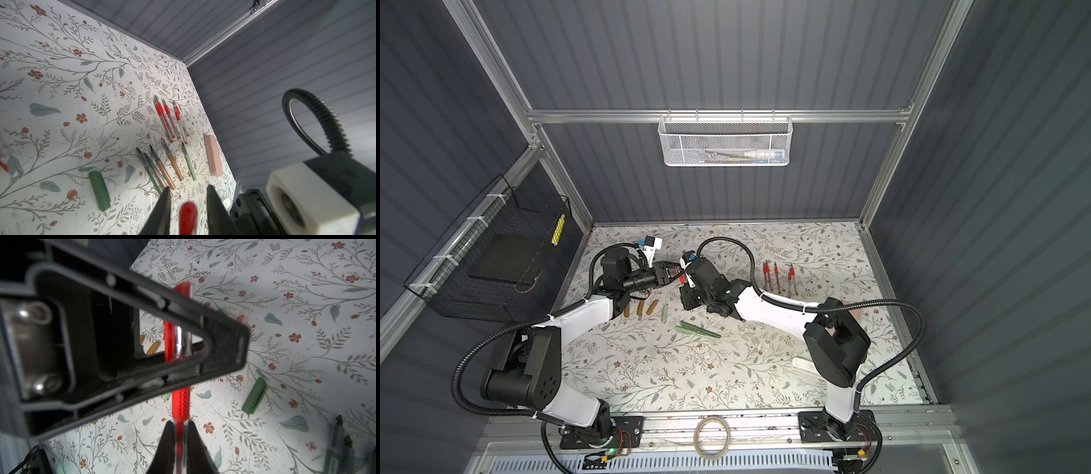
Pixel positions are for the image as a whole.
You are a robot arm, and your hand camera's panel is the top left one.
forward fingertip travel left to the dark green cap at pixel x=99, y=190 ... 7 cm
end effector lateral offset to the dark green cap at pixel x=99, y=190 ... left by 13 cm
